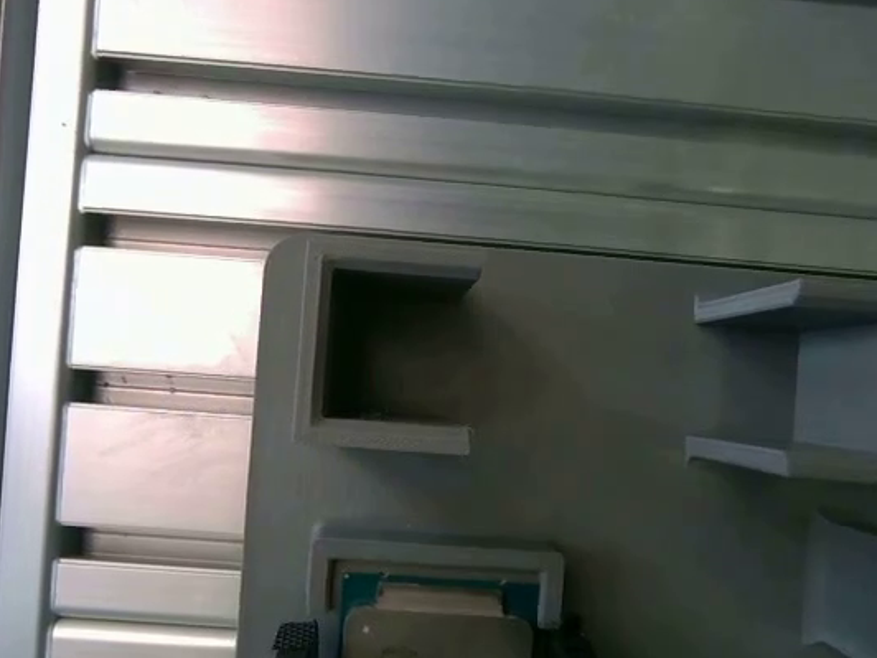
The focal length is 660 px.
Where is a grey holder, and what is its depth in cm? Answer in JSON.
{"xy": [844, 424], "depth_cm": 14.8}
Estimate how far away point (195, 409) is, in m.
0.169
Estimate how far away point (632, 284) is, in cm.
16.4
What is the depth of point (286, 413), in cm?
16.2
